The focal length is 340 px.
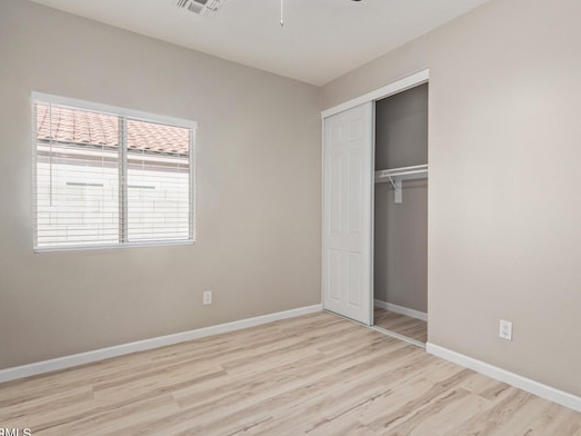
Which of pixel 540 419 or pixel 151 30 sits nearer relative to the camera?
pixel 540 419

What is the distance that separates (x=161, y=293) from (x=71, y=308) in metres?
0.68

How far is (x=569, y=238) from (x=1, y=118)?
393 centimetres

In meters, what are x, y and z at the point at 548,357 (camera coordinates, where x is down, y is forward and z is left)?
(0.91, 2.16, -1.69)

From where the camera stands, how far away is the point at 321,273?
424 centimetres

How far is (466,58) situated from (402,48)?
0.69 meters

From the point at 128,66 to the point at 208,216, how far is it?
1.47m

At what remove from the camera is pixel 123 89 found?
2.99m

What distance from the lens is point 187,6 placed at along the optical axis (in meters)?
2.62

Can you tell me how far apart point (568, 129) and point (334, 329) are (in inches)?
103

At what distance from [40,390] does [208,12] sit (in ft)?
9.78

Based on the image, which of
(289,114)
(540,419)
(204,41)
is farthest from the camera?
(289,114)

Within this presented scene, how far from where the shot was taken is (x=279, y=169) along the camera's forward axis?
388cm

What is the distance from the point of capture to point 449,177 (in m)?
2.76

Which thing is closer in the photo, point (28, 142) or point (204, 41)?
point (28, 142)

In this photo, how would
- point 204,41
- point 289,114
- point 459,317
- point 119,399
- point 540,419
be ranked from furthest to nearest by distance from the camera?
point 289,114 > point 204,41 > point 459,317 > point 119,399 > point 540,419

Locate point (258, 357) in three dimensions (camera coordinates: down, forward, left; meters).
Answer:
(1.18, 2.90, 0.27)

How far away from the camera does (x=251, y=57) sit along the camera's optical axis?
11.3ft

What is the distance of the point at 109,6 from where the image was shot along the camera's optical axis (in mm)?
2666

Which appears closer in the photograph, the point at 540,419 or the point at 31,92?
the point at 540,419

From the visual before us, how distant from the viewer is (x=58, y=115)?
276cm

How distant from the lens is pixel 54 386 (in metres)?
2.47

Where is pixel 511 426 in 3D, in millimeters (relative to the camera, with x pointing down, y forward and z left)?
(1185, 1882, -1260)
